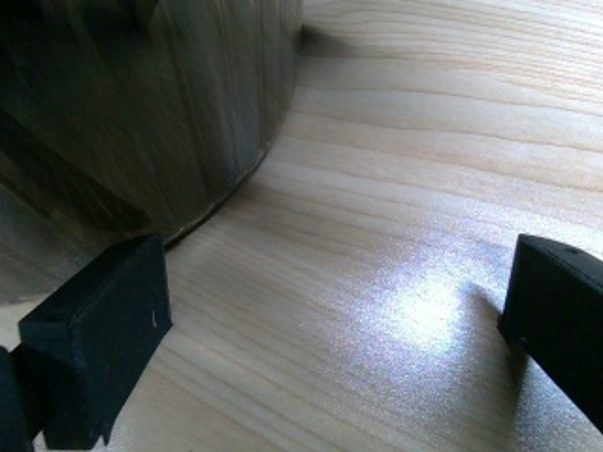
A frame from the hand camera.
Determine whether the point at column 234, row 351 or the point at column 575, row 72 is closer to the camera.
point at column 234, row 351
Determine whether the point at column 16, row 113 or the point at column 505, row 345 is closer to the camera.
point at column 16, row 113
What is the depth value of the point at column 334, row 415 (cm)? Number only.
9.1
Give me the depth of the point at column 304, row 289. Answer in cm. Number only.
10.5
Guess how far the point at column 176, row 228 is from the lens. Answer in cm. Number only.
10.7
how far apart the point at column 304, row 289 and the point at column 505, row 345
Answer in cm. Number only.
5.1
